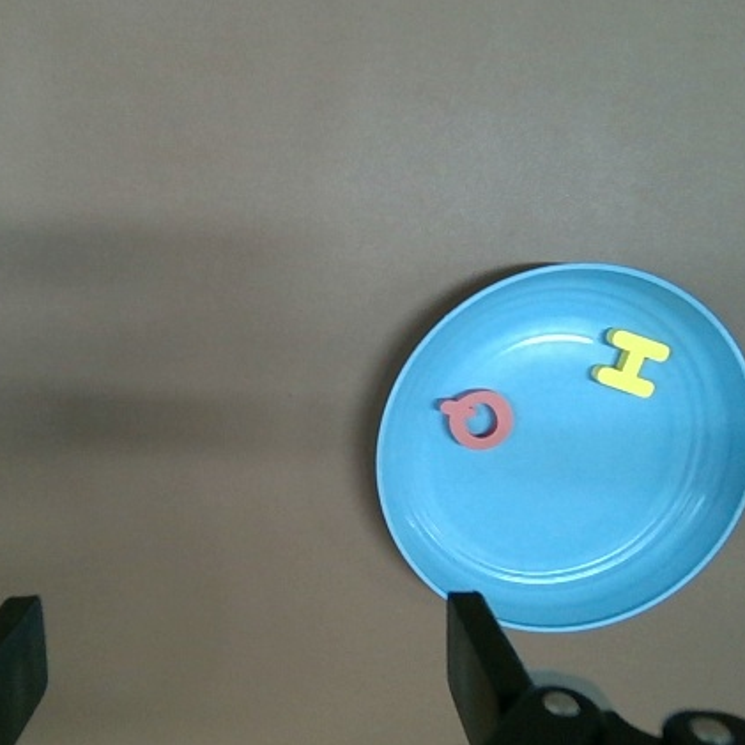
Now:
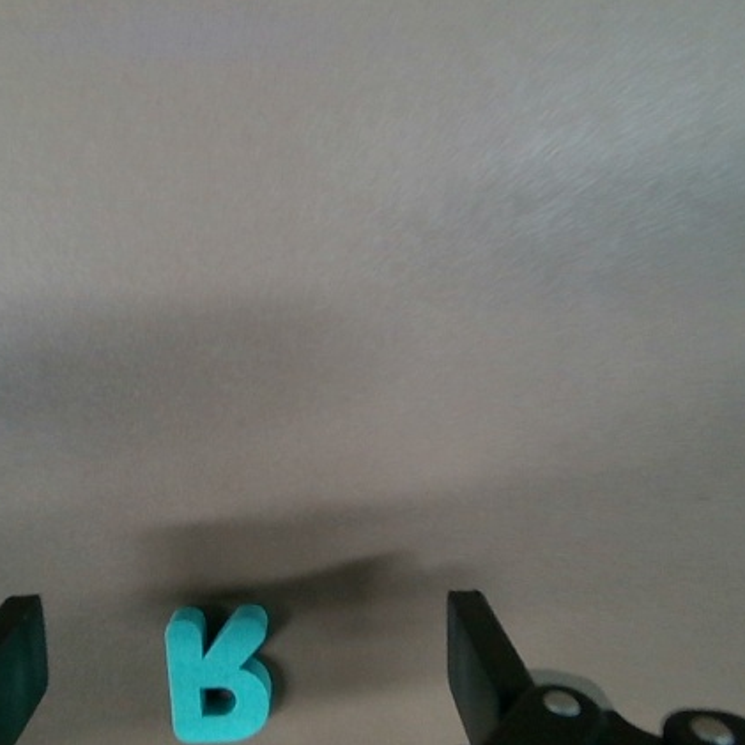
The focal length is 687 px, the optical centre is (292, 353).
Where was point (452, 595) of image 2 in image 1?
on the gripper
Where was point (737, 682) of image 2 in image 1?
[52, 511]
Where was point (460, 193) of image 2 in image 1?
out of view
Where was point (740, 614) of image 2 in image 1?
[58, 480]
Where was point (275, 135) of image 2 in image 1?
out of view
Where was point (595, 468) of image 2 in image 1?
[0, 396]
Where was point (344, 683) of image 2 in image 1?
out of view
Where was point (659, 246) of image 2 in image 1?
[42, 303]
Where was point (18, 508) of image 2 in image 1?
out of view
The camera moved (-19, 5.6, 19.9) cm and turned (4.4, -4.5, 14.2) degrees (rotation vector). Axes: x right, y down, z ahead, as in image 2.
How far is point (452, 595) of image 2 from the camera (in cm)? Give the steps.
In image 1: it moves with the camera, so can't triangulate
Estimated depth ≈ 14.4 cm
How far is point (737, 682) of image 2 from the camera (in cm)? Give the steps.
In image 1: (52, 511)
Lens distortion: small
With the camera's turn undone = (52, 511) rotated by (-4.4, 4.5, -14.2) degrees = (158, 611)
Shift in x = 158 - 737 = -579 px
Pixels from centre = 158 - 292 = -134 px
Depth = (focal length · move right - pixels from centre · move ahead) / shift = (687 · (-19) - (-134) · 19.9) / (-579) = (-13053 - (-2666.6)) / (-579) = -10386.4 / (-579) = 17.9 cm
